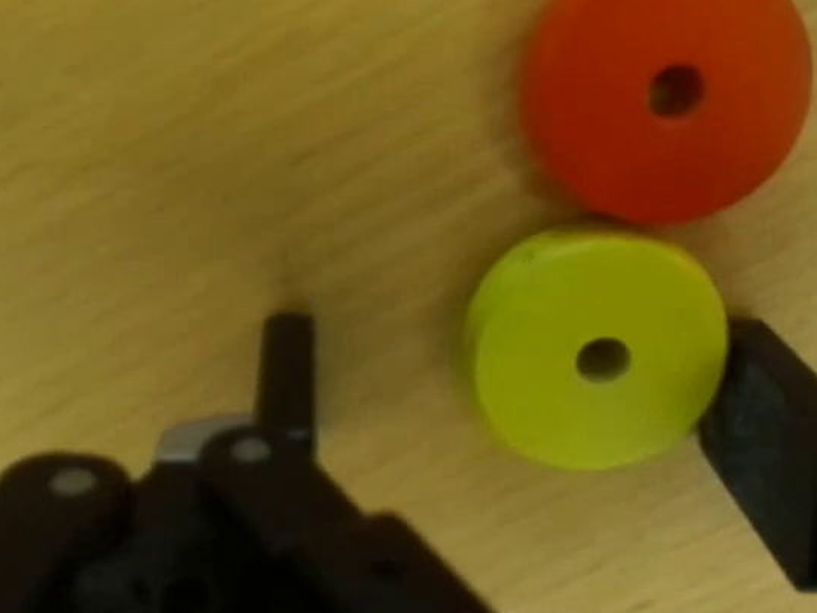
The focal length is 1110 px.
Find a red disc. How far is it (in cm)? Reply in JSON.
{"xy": [664, 91], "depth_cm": 14.6}
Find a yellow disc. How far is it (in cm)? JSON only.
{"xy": [596, 323], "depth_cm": 15.4}
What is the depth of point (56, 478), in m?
0.11
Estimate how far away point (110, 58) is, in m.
0.15
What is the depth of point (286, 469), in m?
0.12
